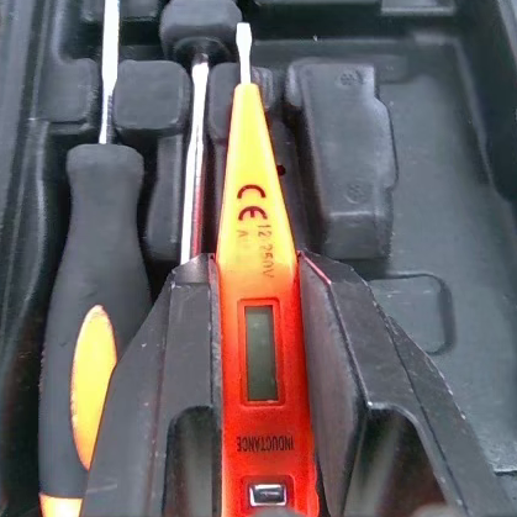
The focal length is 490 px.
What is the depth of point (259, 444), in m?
0.084
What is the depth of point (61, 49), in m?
0.119
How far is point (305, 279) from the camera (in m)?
0.090
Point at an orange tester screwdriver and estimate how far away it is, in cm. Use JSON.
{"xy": [269, 470], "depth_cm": 8.4}
